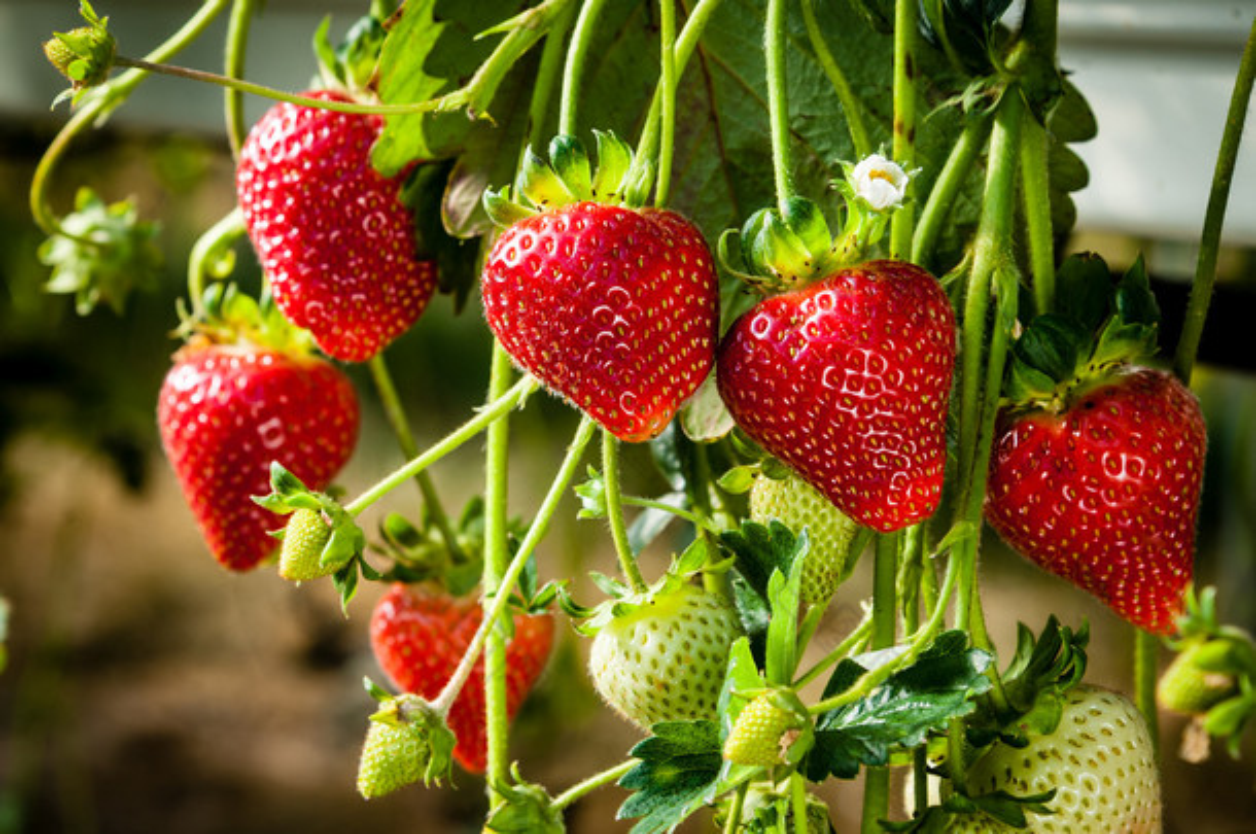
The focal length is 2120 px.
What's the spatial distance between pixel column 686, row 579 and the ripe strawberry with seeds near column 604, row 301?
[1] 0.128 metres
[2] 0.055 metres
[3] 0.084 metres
[2]
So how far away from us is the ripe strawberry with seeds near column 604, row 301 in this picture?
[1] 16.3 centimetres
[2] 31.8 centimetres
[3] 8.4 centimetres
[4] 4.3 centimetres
[2]
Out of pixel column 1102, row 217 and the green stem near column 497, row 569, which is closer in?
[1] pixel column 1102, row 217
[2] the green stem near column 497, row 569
[2]
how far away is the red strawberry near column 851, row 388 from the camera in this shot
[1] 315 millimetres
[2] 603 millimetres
[1]
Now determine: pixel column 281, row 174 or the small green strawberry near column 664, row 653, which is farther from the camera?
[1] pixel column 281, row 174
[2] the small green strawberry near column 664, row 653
[1]
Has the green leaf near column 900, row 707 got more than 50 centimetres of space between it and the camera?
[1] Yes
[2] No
[2]
